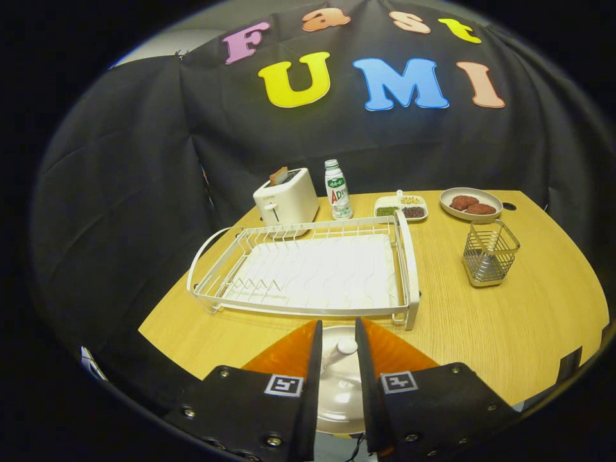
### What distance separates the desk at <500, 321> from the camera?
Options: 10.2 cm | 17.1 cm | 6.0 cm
17.1 cm

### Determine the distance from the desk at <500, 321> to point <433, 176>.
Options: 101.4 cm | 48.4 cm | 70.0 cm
70.0 cm

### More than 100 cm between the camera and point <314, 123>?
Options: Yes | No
No

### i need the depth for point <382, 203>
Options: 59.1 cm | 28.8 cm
59.1 cm

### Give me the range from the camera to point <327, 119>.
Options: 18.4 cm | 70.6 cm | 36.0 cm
70.6 cm

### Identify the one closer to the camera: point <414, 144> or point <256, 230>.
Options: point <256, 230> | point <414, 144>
point <256, 230>

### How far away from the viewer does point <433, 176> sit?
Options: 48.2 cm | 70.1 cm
70.1 cm

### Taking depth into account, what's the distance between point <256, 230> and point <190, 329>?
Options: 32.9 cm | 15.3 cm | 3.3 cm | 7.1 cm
32.9 cm

